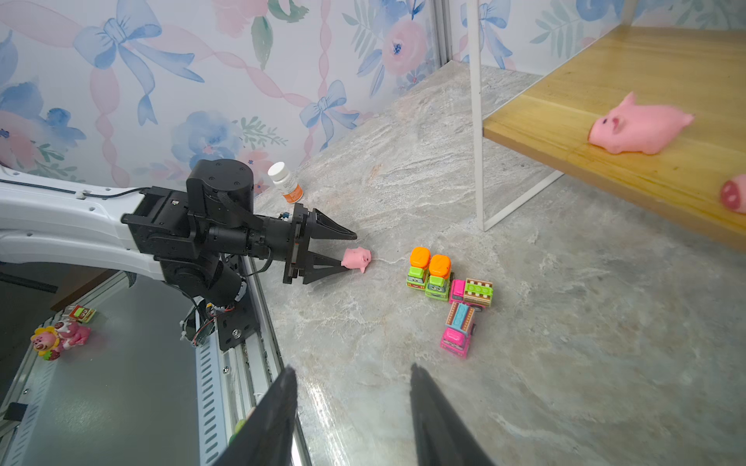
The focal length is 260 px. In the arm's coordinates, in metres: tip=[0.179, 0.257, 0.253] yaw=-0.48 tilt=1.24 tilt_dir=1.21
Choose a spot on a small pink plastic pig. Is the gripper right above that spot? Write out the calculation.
Small pink plastic pig: pixel (638, 128)
Spot straight below the gripper: (430, 450)
Offset right in the image ≈ 0.195 m
Offset up in the image ≈ 0.145 m
Image right, in the arm's axes = (cos(yaw), sin(yaw)) = (cos(-0.48), sin(-0.48)) = (0.887, -0.462)
Image up, in the arm's axes = (-sin(yaw), cos(yaw)) = (0.462, 0.887)
Move = offset right × image right + offset up × image up = 0.195 × (0.887, -0.462) + 0.145 × (0.462, 0.887) = (0.240, 0.039) m
Goal = tip + move = (0.179, 0.257) + (0.240, 0.039) = (0.419, 0.296) m
Distance to move = √(0.240² + 0.039²) = 0.243 m
Lined up (within 0.02 m)? 0.243 ≥ 0.02, so no
